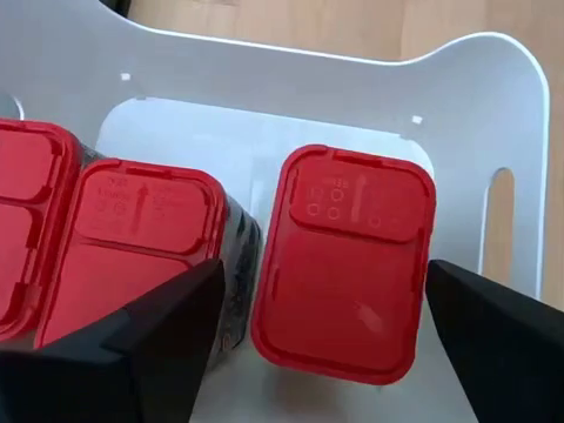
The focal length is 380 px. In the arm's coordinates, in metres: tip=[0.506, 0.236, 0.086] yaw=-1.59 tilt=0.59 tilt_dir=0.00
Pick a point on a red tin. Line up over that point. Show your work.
Red tin: pixel (340, 263)
Spot straight below the gripper: (325, 281)
Gap right in the image ≈ 0.004 m
Gap up in the image ≈ 0.005 m
Image right, in the arm's axes = (cos(yaw), sin(yaw)) = (cos(-1.59), sin(-1.59)) = (-0.019, -1.000)
Image up, in the arm's axes = (-sin(yaw), cos(yaw)) = (1.000, -0.019)
Move = gap right · image right + gap up · image up = 0.004 · (-0.019, -1.000) + 0.005 · (1.000, -0.019) = (0.005, -0.004) m
Goal = tip + move = (0.506, 0.236) + (0.005, -0.004) = (0.511, 0.232) m
Distance to move = √(0.005² + (-0.004)²) = 0.006 m
Lined up before the move (within 0.02 m)? 0.006 < 0.02, so yes
